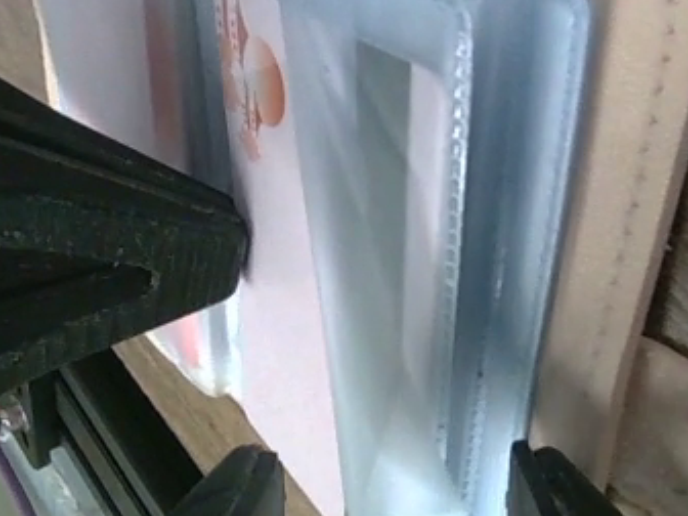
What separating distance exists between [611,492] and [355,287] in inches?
1.58

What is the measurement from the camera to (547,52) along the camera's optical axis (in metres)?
0.076

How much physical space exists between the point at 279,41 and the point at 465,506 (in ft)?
0.215

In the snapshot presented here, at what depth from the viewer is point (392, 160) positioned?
0.091m

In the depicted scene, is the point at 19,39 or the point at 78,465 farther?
the point at 78,465

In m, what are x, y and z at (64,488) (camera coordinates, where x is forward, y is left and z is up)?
(0.325, 0.109, -0.090)

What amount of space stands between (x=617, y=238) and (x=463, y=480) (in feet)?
0.134

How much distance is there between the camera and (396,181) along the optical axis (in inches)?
3.59

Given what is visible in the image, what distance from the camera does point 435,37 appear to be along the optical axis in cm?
7.9

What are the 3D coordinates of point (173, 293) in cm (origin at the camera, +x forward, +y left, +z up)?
(13.2, 2.8, -0.6)

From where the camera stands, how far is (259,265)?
0.434ft

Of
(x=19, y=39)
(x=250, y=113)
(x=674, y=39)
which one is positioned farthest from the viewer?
(x=19, y=39)

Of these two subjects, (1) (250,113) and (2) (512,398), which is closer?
(2) (512,398)

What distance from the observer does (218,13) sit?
11.7cm

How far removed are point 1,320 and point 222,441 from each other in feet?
0.257

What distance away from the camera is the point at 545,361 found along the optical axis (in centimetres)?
9.0

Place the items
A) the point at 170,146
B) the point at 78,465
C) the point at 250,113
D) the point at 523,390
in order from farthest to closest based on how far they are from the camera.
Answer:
the point at 78,465
the point at 170,146
the point at 250,113
the point at 523,390

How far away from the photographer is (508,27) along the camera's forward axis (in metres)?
0.076

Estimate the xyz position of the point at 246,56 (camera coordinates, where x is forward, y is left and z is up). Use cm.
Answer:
(11.3, 1.4, 2.9)

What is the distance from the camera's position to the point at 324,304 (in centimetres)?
11.3

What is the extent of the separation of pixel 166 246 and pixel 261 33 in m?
0.036

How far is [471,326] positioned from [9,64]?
7.11 inches

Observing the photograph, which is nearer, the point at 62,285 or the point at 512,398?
the point at 512,398
